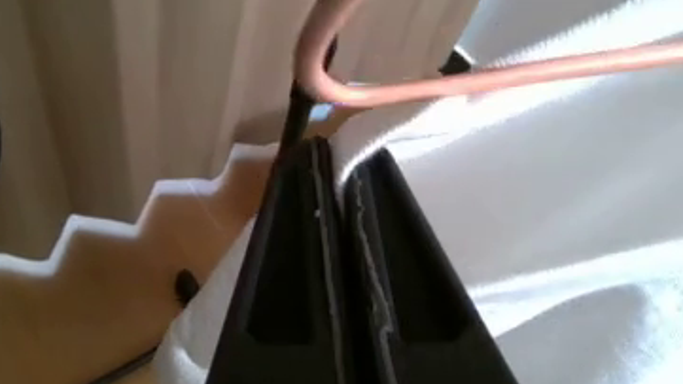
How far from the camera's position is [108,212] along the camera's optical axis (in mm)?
1212

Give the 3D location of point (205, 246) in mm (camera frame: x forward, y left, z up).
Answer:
(1300, 296, -119)

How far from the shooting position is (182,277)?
1.224 m

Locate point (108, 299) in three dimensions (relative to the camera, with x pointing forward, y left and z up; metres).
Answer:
(1.172, 0.462, -0.214)

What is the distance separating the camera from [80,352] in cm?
109.5

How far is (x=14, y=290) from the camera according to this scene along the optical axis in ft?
3.724

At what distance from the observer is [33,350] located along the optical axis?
107.3 cm

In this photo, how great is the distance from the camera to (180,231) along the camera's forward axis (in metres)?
1.311

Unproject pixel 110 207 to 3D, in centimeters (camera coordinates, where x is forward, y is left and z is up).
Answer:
(119.7, 46.8, -3.1)

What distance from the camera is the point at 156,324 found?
116.2 cm

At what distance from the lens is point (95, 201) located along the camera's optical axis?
1.157 m

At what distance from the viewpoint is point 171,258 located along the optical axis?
1.265 metres
